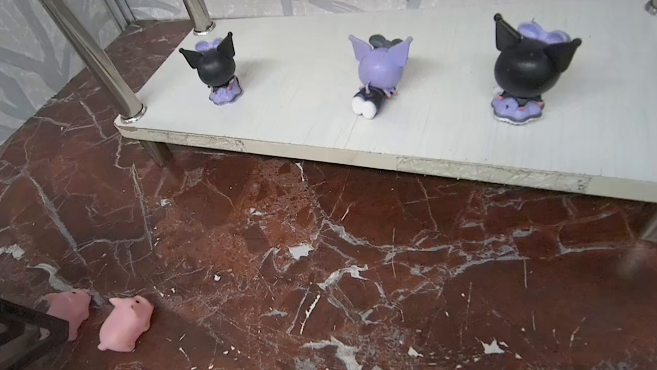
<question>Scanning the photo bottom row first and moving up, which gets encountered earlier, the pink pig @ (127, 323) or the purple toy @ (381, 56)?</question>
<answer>the pink pig</answer>
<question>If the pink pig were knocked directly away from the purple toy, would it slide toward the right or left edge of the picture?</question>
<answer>left</answer>
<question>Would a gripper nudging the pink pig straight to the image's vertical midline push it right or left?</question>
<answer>right</answer>
